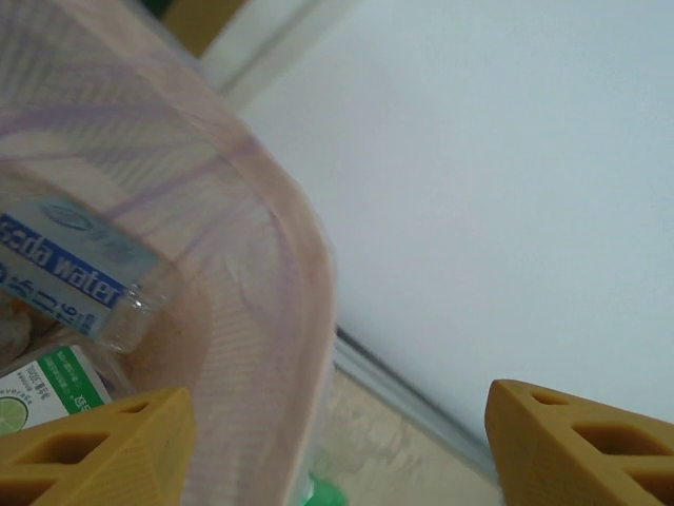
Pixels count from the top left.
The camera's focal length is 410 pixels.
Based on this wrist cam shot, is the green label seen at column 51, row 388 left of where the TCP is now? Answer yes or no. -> Yes.
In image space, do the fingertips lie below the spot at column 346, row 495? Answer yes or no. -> No.
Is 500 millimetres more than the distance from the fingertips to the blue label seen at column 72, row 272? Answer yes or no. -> Yes.
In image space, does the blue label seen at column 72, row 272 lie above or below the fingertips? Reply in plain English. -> The blue label seen at column 72, row 272 appears above the fingertips in the picture.
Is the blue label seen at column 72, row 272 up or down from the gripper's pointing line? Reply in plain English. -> To aim directly at the blue label seen at column 72, row 272, the end effector must shift, in its own frame, down.
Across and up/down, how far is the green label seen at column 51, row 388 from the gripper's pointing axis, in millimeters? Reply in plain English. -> Go 168 millimetres to the left and 107 millimetres down.
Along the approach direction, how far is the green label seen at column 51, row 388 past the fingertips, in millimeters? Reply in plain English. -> 110 millimetres more.
